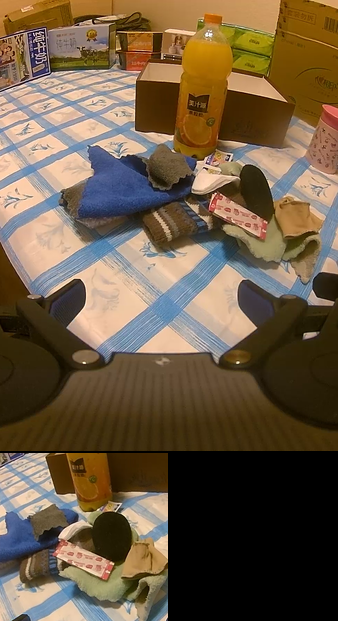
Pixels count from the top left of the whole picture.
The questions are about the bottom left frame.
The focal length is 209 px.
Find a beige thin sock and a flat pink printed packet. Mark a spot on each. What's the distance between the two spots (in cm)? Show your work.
Beige thin sock: at (143, 560), depth ≈ 26.3 cm
Flat pink printed packet: at (83, 561), depth ≈ 30.6 cm
Offset in the image plane ≈ 7.9 cm
Depth offset = 30.6 - 26.3 = 4.3 cm
Straight-line distance = √(offset in the image plane² + depth offset²) = √(7.9² + 4.3²) = 9.0 cm
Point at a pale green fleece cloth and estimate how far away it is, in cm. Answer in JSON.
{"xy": [101, 585], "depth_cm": 29.6}
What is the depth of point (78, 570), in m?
0.301
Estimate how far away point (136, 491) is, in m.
0.492
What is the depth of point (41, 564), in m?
0.330
